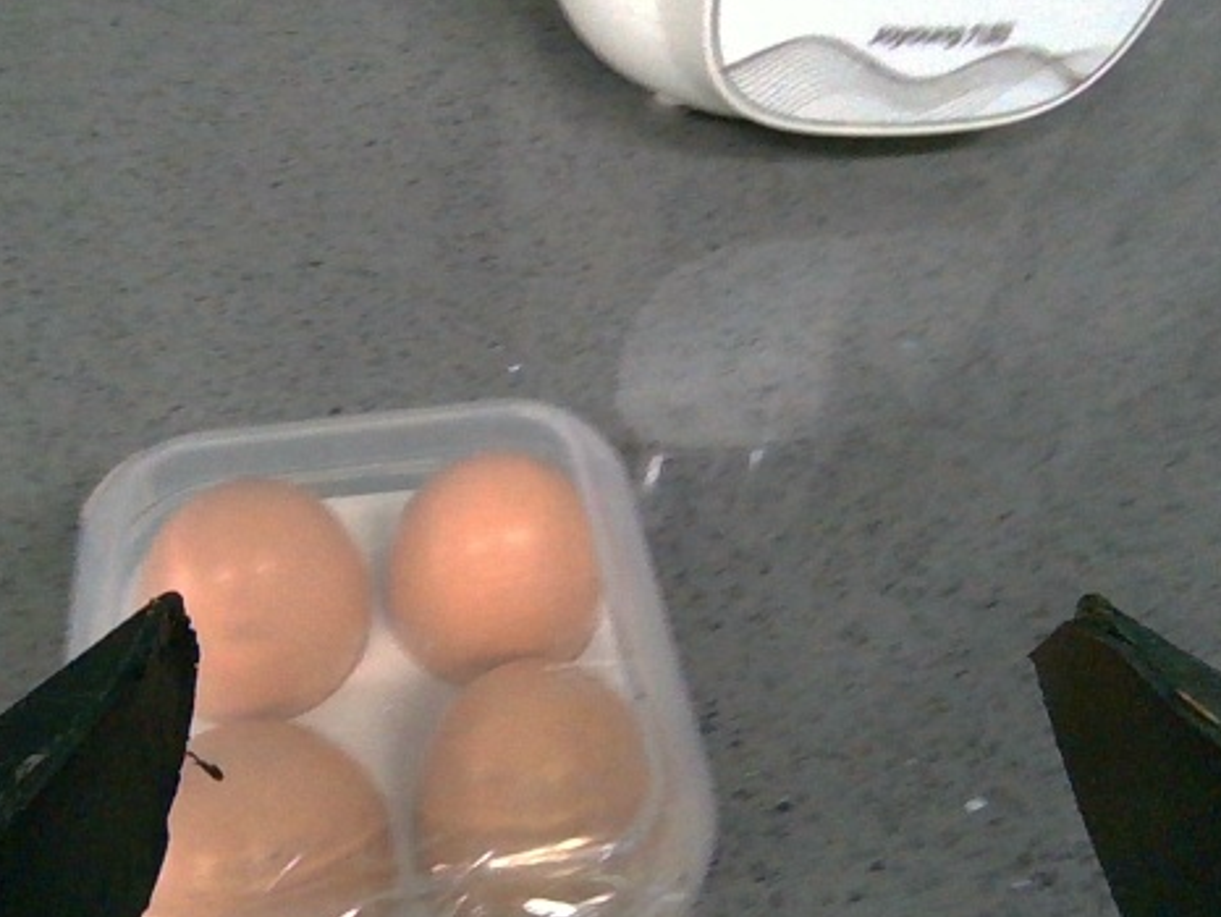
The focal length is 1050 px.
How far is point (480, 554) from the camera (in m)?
0.179
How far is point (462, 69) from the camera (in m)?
0.376
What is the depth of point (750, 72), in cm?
31.0
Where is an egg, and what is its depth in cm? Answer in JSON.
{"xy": [491, 580], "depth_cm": 17.8}
